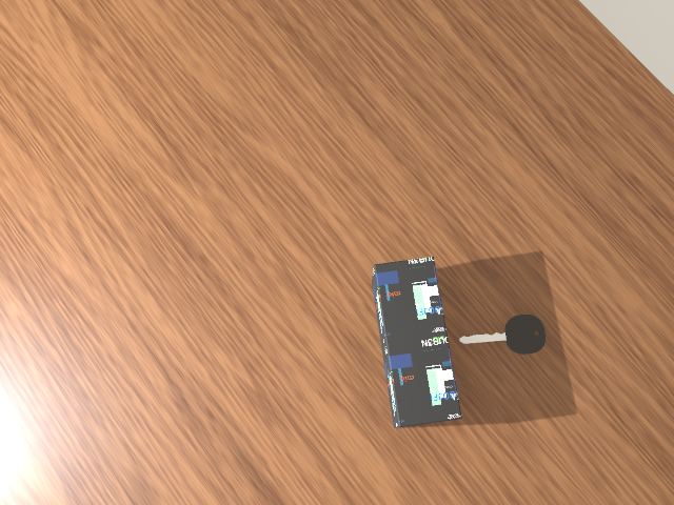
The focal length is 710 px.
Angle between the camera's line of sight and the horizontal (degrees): 76
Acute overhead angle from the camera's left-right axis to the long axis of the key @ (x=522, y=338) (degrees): 5
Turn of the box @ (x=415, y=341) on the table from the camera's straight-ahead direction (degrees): 4
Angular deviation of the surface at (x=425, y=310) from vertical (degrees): 90
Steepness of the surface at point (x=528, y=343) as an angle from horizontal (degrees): 0
